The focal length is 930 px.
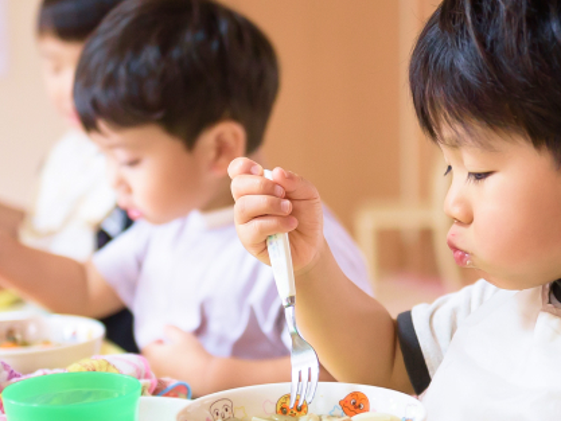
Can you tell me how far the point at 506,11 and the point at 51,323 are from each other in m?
0.63

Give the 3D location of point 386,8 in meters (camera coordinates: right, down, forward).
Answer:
(0.56, -1.06, 4.90)

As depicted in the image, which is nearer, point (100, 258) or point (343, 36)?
point (100, 258)

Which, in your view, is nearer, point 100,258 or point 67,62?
point 100,258

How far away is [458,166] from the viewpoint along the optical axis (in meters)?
0.83

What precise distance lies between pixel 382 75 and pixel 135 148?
365 centimetres

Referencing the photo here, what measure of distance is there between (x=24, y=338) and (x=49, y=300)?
0.41 meters

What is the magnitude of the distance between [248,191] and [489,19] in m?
0.26

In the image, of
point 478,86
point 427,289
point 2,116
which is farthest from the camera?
point 427,289

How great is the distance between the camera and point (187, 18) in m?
1.43

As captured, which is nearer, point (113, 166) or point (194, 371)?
point (194, 371)

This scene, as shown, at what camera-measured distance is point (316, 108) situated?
4.81 meters

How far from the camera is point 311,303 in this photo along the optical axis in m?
0.96

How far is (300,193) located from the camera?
0.88m

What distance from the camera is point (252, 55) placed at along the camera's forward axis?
4.82 ft

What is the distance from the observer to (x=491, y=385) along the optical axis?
34.4 inches

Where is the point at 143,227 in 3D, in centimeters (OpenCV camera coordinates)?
(-24, 3, 162)

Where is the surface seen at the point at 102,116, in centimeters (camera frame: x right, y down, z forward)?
(-27, -14, 141)

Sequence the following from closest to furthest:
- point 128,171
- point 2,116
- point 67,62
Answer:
1. point 128,171
2. point 67,62
3. point 2,116

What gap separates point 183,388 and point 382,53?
13.8 ft

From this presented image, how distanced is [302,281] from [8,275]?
0.66m

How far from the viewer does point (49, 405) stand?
640mm

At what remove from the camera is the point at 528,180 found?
779 mm
